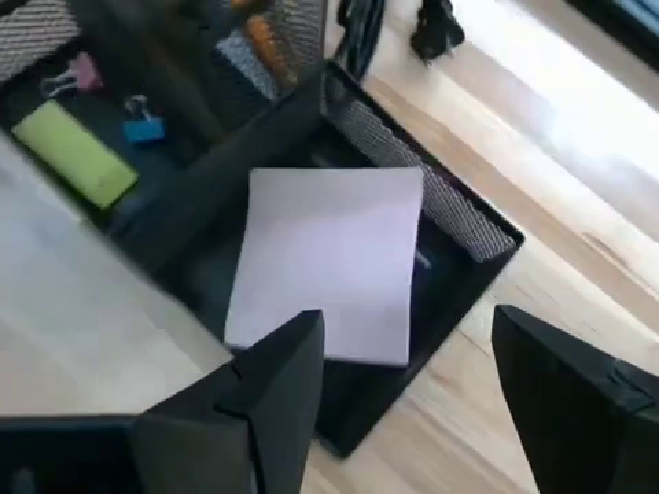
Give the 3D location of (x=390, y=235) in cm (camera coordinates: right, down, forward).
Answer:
(2.4, -0.4, 16.8)

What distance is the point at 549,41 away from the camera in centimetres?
24.6

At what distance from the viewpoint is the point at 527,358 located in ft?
0.269

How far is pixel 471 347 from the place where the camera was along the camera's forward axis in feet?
0.650

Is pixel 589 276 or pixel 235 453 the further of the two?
pixel 589 276

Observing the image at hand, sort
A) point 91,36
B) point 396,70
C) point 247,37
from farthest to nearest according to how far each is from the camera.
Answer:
point 396,70
point 91,36
point 247,37

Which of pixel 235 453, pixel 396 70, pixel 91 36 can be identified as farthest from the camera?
pixel 396 70

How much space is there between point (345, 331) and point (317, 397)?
0.070 m

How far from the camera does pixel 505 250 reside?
17.1cm

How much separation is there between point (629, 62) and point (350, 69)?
0.561 ft

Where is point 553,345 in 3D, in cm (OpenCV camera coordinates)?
(4.1, 1.8, 7.7)

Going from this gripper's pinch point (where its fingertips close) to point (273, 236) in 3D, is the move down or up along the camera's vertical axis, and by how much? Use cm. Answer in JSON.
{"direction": "up", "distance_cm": 2.3}

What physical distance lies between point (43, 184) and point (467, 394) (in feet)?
0.671

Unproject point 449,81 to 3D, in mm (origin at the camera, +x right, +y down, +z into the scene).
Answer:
(64, -88, 233)

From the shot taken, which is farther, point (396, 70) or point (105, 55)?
point (396, 70)

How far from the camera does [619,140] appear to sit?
0.233 meters

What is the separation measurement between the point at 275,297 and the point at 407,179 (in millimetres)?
70

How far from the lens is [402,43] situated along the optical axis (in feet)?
0.774

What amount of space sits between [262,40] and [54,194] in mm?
110

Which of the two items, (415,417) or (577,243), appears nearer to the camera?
(415,417)

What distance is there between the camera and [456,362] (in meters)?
0.196

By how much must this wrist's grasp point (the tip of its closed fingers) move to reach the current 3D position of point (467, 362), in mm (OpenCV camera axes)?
(42, 34, 89)

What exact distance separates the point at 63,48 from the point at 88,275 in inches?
3.96

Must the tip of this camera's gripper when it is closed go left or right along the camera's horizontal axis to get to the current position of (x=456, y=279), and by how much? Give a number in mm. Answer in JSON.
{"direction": "right", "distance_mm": 38}

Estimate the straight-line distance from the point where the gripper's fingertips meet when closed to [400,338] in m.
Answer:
0.054

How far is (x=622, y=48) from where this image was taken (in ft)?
0.820

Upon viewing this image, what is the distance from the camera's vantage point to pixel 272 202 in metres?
0.191
